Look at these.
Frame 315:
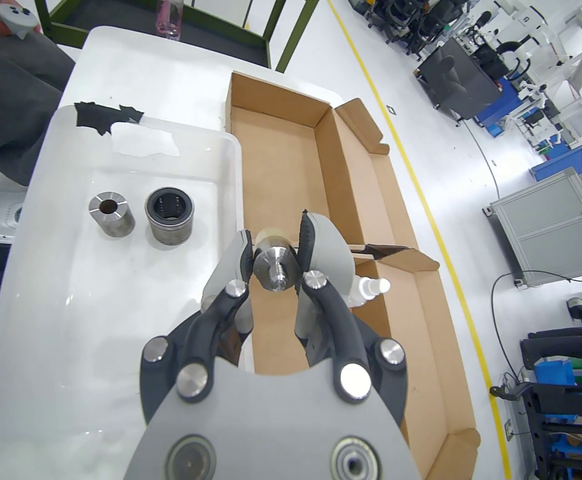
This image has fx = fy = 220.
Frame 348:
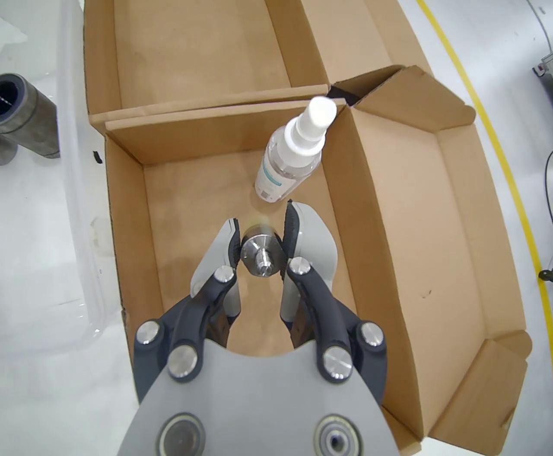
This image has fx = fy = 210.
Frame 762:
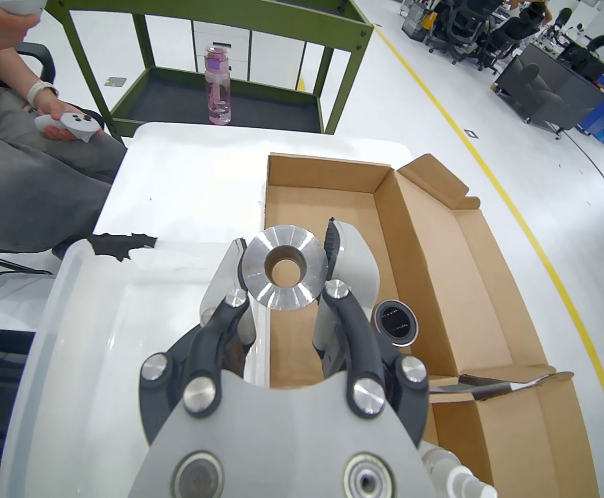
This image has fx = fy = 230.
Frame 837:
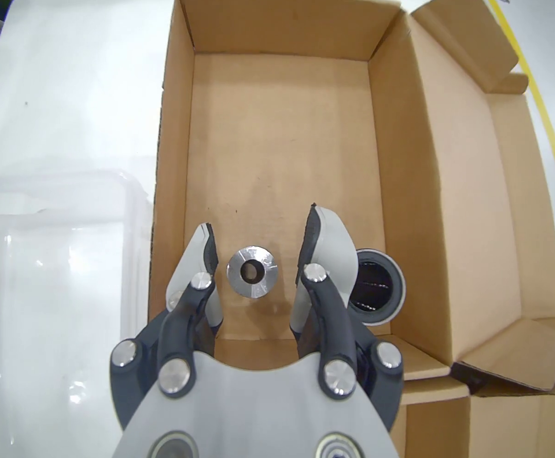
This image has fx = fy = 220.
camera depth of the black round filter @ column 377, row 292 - 15.5 cm
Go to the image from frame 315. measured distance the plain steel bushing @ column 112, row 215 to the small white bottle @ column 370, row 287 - 30.0 cm
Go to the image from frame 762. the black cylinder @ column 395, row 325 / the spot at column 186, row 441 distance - 25.4 cm
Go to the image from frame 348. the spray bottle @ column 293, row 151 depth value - 12.5 cm
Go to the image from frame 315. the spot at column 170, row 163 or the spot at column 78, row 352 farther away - the spot at column 170, row 163
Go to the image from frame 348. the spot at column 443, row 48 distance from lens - 122.4 cm
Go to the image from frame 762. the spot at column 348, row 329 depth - 7.5 cm
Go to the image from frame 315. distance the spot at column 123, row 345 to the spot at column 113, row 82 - 41.6 cm
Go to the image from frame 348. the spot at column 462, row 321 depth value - 23.1 cm
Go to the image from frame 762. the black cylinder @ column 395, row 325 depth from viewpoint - 25.5 cm
